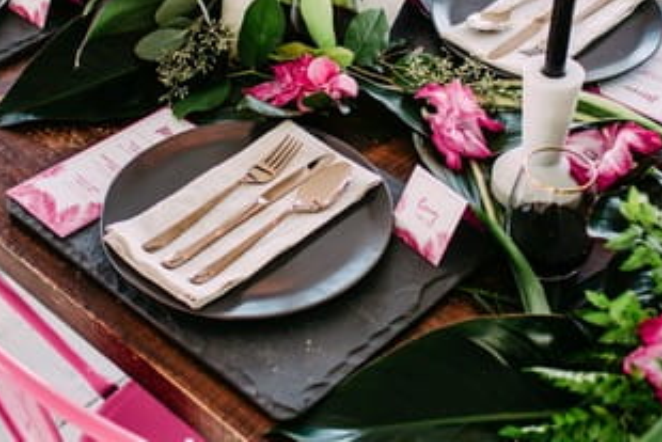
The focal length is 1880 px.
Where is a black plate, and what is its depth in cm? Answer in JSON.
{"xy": [278, 276], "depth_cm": 166.6}
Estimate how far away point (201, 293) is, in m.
1.633
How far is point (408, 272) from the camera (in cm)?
168.7
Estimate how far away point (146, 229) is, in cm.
170.5
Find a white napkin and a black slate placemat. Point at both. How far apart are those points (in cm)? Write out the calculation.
White napkin: at (242, 197), depth ~ 175.1 cm
Black slate placemat: at (302, 336), depth ~ 162.2 cm
Gap in the image plane ~ 12.2 cm
Depth gap = 175.1 - 162.2 = 12.9 cm
Total distance = sqrt(gap in the image plane**2 + depth gap**2) = sqrt(12.2**2 + 12.9**2) = 17.8 cm
